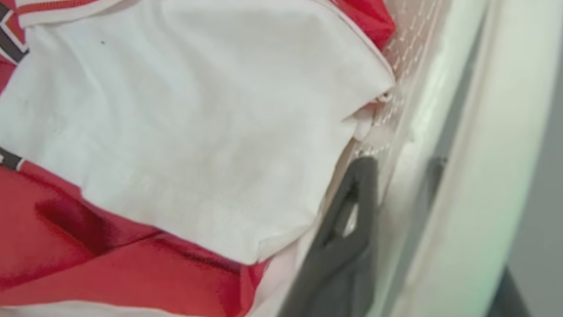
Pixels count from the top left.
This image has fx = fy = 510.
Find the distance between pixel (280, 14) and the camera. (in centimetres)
The depth is 19.8 centimeters.
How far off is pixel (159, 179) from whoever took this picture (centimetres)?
Maybe 20.7 centimeters.
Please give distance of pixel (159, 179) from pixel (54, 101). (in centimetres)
Best guess: 5.0 centimeters.
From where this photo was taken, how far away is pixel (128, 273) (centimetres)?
21.2 centimeters or so.
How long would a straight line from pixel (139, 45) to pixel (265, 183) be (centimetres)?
My estimate is 7.3 centimeters.
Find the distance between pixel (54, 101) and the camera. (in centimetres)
It's 21.3 centimeters away.
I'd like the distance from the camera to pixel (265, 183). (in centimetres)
21.5 centimeters, roughly.
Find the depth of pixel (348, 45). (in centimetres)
19.6 centimeters or so.
